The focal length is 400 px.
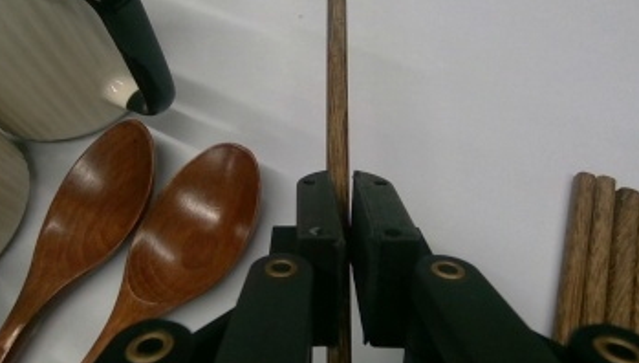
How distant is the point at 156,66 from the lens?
13.5cm

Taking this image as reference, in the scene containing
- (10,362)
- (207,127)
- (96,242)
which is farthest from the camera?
(207,127)

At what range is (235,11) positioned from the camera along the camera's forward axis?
22.5 centimetres

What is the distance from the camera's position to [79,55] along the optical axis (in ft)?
0.479

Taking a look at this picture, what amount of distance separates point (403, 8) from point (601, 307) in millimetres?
170

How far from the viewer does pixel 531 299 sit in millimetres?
144

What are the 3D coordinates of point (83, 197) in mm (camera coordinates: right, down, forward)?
(-96, 6, 158)

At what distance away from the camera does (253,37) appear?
8.42 inches

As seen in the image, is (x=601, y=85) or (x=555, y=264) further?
(x=601, y=85)

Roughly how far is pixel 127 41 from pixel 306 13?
0.127 meters

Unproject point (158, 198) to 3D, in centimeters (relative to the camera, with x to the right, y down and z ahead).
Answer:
(-6.3, 0.7, 15.2)

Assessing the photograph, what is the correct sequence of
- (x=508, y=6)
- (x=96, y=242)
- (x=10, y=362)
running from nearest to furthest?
(x=10, y=362)
(x=96, y=242)
(x=508, y=6)

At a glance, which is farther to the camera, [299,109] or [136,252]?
[299,109]

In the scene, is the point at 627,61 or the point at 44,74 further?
the point at 627,61

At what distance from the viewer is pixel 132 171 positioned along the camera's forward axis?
160mm

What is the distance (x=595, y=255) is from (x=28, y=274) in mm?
203

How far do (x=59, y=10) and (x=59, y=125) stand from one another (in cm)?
5.6

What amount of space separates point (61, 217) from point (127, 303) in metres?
0.050

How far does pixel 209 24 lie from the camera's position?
8.65 inches

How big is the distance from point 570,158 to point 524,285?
0.063m

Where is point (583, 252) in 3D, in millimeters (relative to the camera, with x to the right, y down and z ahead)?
(93, 25, 145)

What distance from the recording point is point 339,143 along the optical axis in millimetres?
107

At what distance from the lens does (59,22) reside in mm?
133
